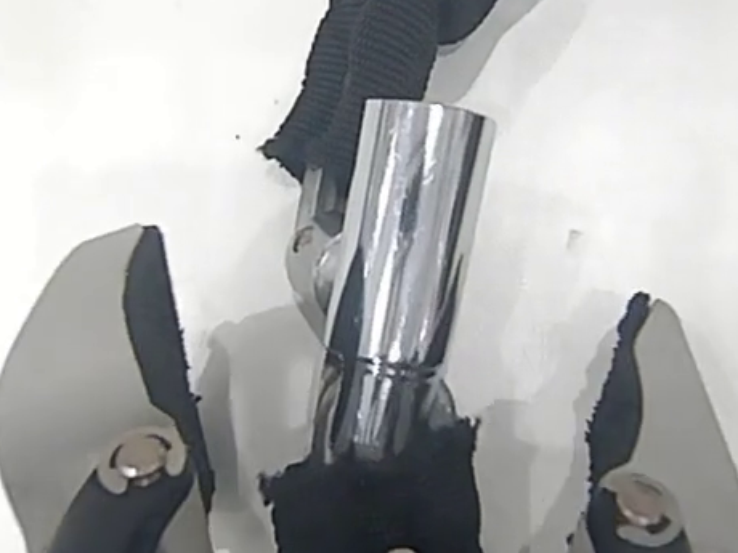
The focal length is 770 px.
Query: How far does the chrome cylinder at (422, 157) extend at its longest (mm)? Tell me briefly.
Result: The span of the chrome cylinder at (422, 157) along its longest direction is 49 millimetres.
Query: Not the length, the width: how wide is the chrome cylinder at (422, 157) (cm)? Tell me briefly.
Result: The real-world width of the chrome cylinder at (422, 157) is close to 2 centimetres.
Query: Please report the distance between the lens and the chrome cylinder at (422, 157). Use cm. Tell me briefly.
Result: Relative to the camera, the chrome cylinder at (422, 157) sits at a depth of 10 centimetres.
